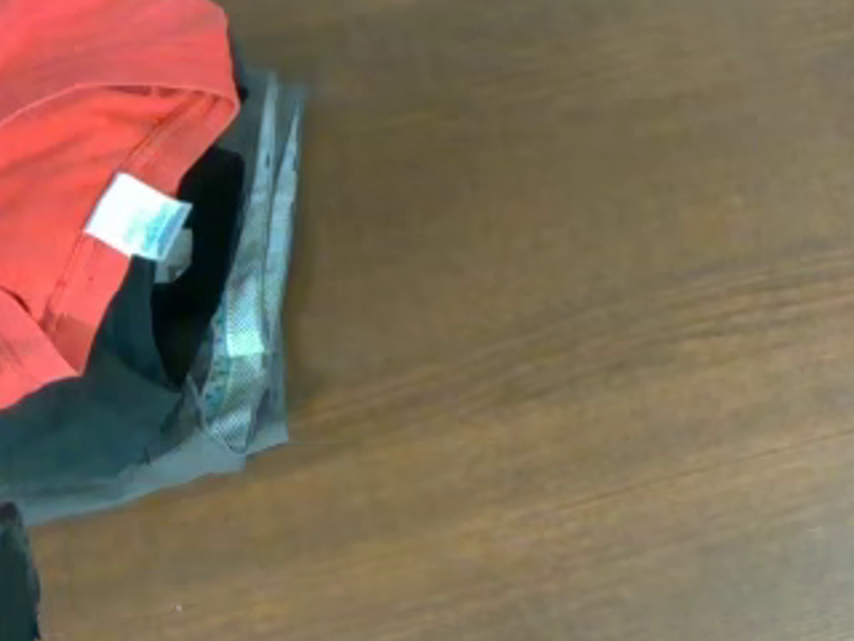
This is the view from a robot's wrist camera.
Width across the small white neck tag at (134, 223), please.
=> about 0.038m
Tell me the distance from the camera to the small white neck tag at (134, 223).
=> about 0.392m
Which is farther away in this picture, the black garment at (169, 303) or the grey garment at (9, 458)?
=> the black garment
How much is the distance from the small white neck tag at (134, 223) to the grey garment at (9, 458)?
=> about 0.118m
